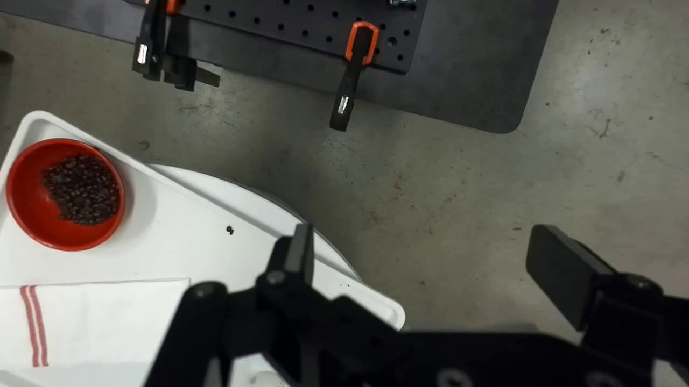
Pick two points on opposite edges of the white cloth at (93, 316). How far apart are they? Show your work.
True span: about 13.6 cm
Edge pixels: (92, 283), (96, 362)
Apparent span = sqrt((96 - 92)^2 + (362 - 283)^2) = 79 px
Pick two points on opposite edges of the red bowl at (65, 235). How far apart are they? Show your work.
True span: about 16.3 cm
Edge pixels: (65, 138), (65, 250)
Apparent span = 250 - 138 = 112 px
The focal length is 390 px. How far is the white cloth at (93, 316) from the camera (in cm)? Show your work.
Distance = focal length * true span / apparent span = 390 * 13.6 / 79 = 67.1 cm
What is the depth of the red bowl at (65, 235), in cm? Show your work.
Distance = focal length * true span / apparent span = 390 * 16.3 / 112 = 56.8 cm
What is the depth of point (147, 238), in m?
0.629
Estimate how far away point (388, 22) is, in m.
0.423
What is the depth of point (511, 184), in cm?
136.3
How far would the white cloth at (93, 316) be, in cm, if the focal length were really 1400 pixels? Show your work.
Distance = focal length * true span / apparent span = 1400 * 13.6 / 79 = 241.0 cm
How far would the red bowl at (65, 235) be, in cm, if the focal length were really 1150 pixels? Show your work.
Distance = focal length * true span / apparent span = 1150 * 16.3 / 112 = 167.4 cm
